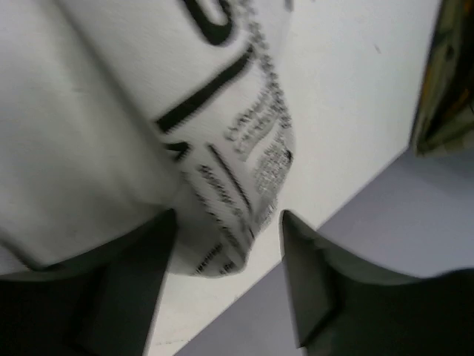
The remaining forward travel before the fingers are even with the fabric at [443, 129] is 0.11 meters.
Measured from the fingertips, the cloth at [89, 159] is 0.07 meters away.
The side-to-side move that centers the gripper on the fabric at [443, 129] is 0.18 meters to the right.
